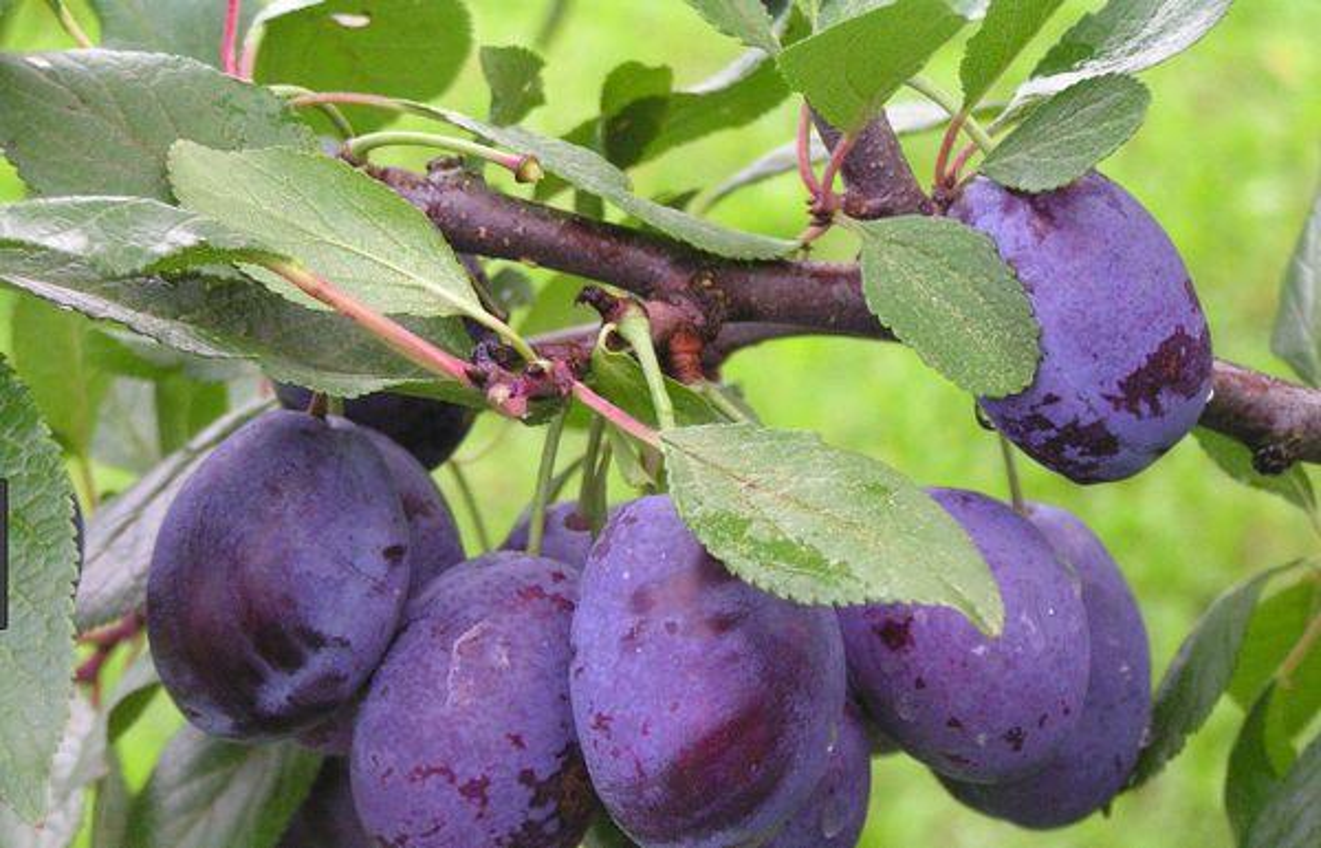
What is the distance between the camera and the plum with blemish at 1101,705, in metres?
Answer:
0.441 m
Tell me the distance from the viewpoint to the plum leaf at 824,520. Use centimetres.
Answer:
34.6 cm
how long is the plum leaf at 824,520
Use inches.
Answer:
1.8 in
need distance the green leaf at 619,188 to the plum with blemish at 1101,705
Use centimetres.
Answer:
12.2 cm
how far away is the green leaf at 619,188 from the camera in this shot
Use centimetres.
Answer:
39.1 cm
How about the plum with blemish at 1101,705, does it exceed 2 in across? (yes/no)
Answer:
No
